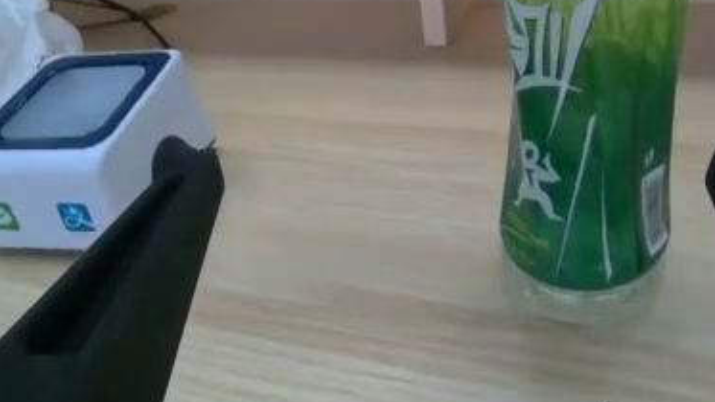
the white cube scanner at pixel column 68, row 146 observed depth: 332 mm
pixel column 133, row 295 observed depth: 87 mm
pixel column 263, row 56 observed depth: 542 mm
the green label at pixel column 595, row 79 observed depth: 195 mm
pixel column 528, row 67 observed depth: 208 mm
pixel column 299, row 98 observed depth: 465 mm
